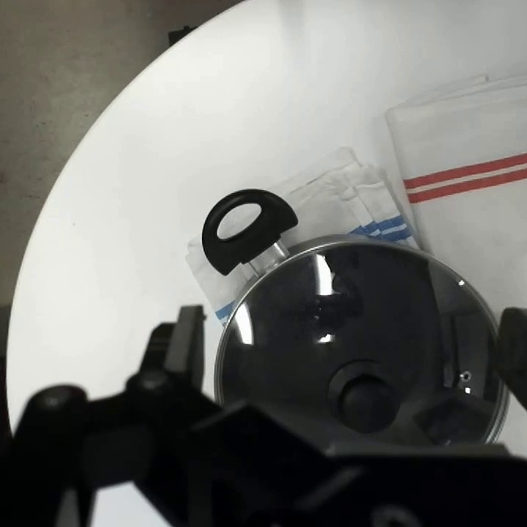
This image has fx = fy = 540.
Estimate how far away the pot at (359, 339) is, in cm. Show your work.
True size ~ 24.5 cm
Edge pixels: (240, 298), (506, 402)
Size in pixels = sqrt((506 - 240)**2 + (402 - 298)**2) = 286 px
Depth = focal length * true size / size in pixels = 540 * 24.5 / 286 = 46.3 cm
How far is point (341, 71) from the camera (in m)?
0.53
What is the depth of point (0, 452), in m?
0.89
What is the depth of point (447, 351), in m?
0.46
